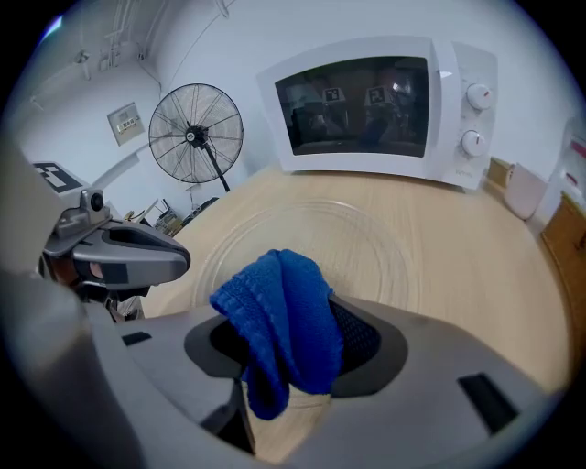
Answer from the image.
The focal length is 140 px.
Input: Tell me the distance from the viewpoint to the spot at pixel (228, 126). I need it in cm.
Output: Roughly 89.4 cm.
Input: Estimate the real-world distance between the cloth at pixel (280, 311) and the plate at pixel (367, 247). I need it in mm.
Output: I get 118 mm.
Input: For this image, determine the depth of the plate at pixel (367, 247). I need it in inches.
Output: It's about 5.8 in away.
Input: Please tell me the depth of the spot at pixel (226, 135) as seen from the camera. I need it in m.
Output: Looks like 0.932 m.
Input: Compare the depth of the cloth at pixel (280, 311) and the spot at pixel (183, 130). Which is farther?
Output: The spot at pixel (183, 130) is more distant.
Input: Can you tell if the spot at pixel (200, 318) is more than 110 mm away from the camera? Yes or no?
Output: No.
